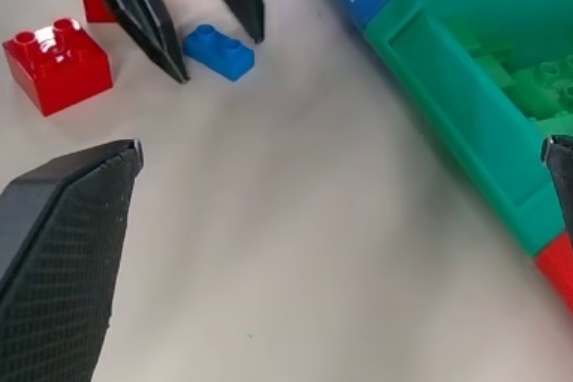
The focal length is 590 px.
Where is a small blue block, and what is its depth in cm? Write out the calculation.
Location: (208, 47)
Edge pixels: (189, 34), (248, 69)
Size in the image = √((248 - 189)² + (69 - 34)²) = 69 px
Real size ≈ 3.2 cm
Depth = focal length × real size / size in the image = 590 × 3.2 / 69 = 27.4 cm
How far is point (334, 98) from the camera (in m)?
0.27
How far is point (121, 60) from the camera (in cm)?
26.8
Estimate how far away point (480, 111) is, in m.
0.22
